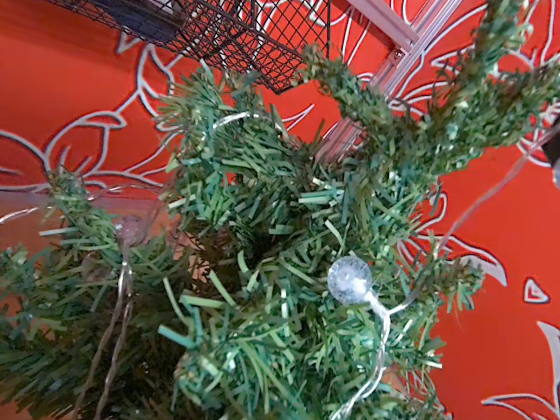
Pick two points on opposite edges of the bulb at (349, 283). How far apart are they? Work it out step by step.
True size ≈ 1.7 cm
Endpoints: (346, 256), (353, 304)
Size in the image = √((353 - 346)² + (304 - 256)²) = 49 px
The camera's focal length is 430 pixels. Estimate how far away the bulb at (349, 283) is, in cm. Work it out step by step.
Depth = focal length × true size / size in the image = 430 × 1.7 / 49 = 14.9 cm
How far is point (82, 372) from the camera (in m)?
0.208
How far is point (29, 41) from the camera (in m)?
0.418
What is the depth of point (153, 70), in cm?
52.2
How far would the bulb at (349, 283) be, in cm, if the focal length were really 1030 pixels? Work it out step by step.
Depth = focal length × true size / size in the image = 1030 × 1.7 / 49 = 35.7 cm
